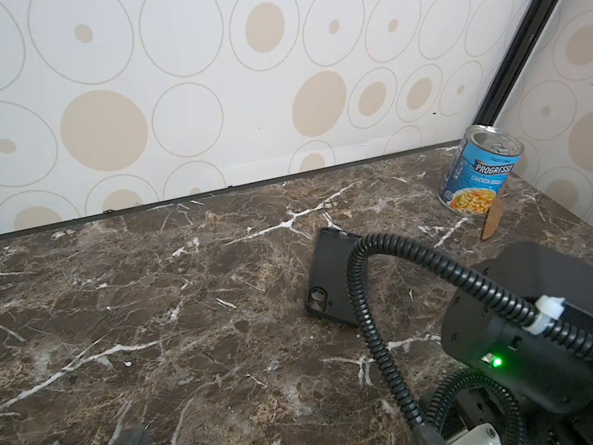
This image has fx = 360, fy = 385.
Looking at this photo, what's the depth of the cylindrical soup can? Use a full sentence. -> From where the picture was taken, the cylindrical soup can is about 51.5cm away.
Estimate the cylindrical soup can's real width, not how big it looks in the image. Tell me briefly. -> The cylindrical soup can is approximately 7.5cm in width.
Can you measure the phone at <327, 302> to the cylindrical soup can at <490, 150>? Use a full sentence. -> distance from the phone at <327, 302> to the cylindrical soup can at <490, 150> is roughly 32.3cm
